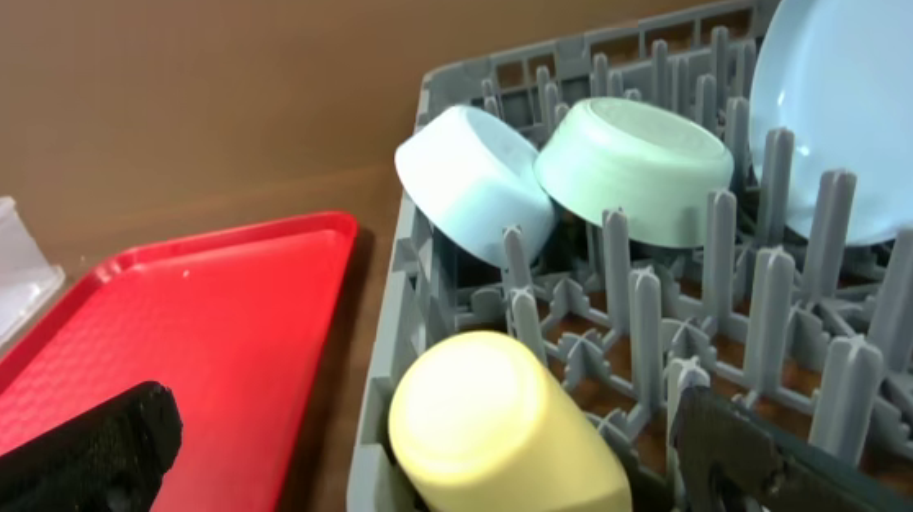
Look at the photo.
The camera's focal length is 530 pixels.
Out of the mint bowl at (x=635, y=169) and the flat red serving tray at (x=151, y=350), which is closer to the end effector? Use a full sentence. Among the mint bowl at (x=635, y=169) and the flat red serving tray, the end effector's fingertips are closer to the mint bowl.
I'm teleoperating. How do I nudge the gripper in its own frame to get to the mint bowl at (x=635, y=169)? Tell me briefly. Shift 112 mm right, 23 mm down and 196 mm forward.
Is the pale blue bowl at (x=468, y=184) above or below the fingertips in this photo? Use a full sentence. In the photo, the pale blue bowl at (x=468, y=184) is above the fingertips.
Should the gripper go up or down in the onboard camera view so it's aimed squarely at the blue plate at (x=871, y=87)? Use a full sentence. In the camera picture, the jaws need to travel toward the blue plate by going up.
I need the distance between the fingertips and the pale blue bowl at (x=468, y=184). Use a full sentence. From the fingertips, the distance to the pale blue bowl at (x=468, y=184) comes to 215 mm.
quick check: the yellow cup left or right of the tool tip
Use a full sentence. To reach the yellow cup, the hand has to go right.
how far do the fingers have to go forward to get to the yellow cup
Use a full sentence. The axial distance from the jaws to the yellow cup is 49 mm.
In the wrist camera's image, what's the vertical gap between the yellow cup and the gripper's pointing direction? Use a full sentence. In the eye-in-hand camera, the up/down gap between the gripper's aim and the yellow cup is 53 mm down.
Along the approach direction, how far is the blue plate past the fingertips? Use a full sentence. The forward distance from the fingertips along the tool axis to the blue plate is 229 mm.
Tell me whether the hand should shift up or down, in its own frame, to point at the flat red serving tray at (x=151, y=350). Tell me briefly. The gripper should go down.
